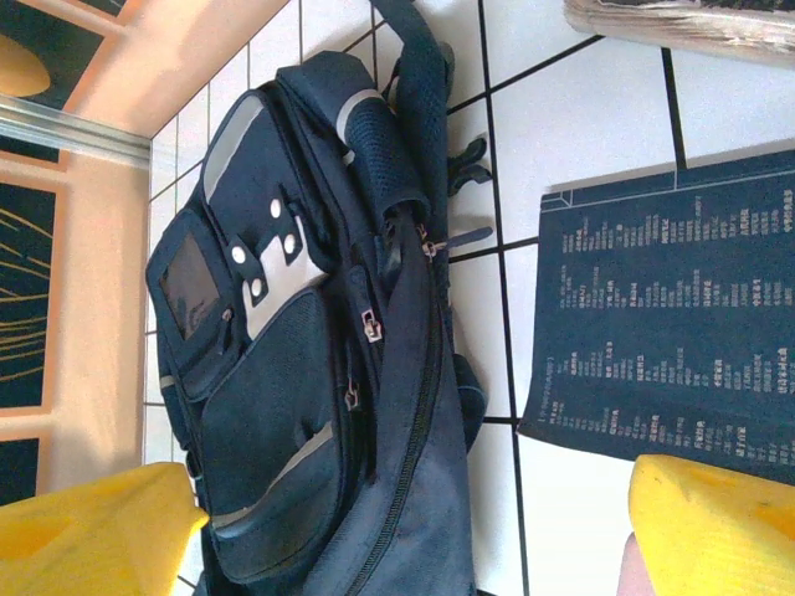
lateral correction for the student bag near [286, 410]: left
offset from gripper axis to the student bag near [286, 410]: left: 8.2 centimetres, down: 15.2 centimetres
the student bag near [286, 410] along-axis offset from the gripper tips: 21.0 centimetres
